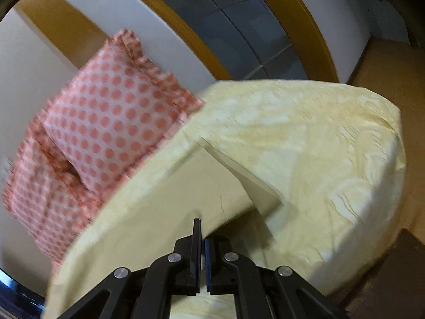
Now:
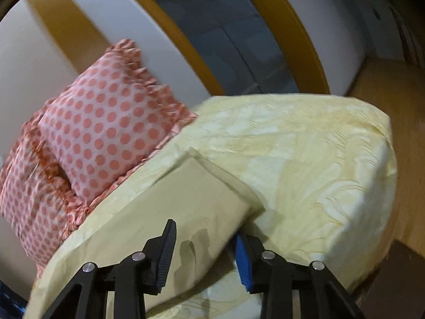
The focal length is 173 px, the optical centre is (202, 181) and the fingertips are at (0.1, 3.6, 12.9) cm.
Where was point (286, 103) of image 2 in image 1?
[295, 90]
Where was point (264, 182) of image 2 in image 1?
[277, 176]
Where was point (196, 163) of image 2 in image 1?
[208, 155]
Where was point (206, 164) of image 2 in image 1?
[218, 156]
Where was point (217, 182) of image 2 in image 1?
[231, 175]
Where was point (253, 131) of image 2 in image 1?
[263, 120]
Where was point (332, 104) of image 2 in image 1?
[342, 94]
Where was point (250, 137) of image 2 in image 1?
[261, 127]
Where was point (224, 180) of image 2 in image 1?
[238, 174]
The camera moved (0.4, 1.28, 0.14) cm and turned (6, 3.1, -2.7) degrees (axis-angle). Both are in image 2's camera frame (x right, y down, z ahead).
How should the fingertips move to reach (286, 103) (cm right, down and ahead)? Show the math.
Same point in image 1: (295, 90)
Lens distortion: too large to triangulate
Depth ≈ 20.9 cm
Right of the camera ≈ 12.1 cm
Down from the camera ≈ -11.2 cm
Offset = (right, down, depth) - fingertips = (12.1, -11.2, 20.9) - (0.1, 3.6, 12.9) = (12.0, -14.8, 8.0) cm
Between the fingers? no
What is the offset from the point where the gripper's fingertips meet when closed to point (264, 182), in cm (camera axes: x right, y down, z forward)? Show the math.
Same point in image 1: (277, 176)
Lens distortion: small
Without the rotation = (277, 176) rotated by (-6, -3.1, 2.7) degrees = (266, 197)
Shift in y = 197 - 182 = 15 px
Pixels from centre = 197 - 181 = 16 px
Depth = (focal length × move down - pixels from centre × move ahead) / shift = (173 × 1.28 - 16 × 0.14) / 15 = (221.44 - 2.24) / 15 = 219.2 / 15 = 14.6 cm
Right of the camera ≈ 5.5 cm
Down from the camera ≈ 0.1 cm
Offset = (right, down, depth) - fingertips = (5.5, 0.1, 14.6) - (0.1, 3.6, 12.9) = (5.4, -3.5, 1.7) cm
Between the fingers? no
